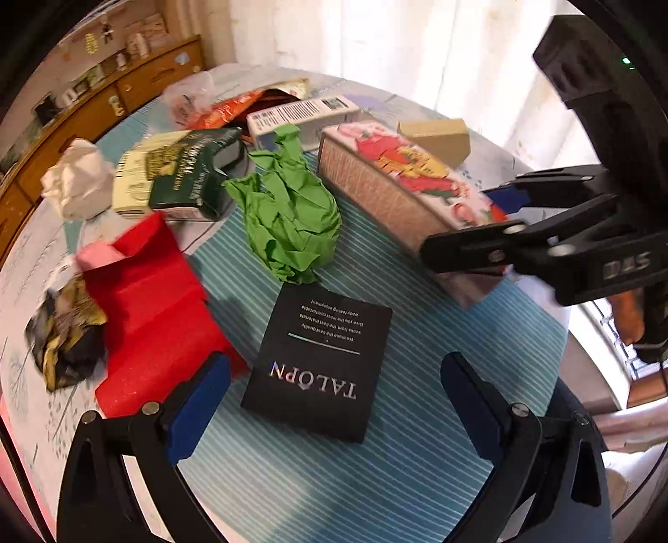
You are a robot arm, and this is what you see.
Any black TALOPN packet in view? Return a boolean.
True
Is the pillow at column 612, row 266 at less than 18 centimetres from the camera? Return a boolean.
I can't tell, because I don't see any pillow.
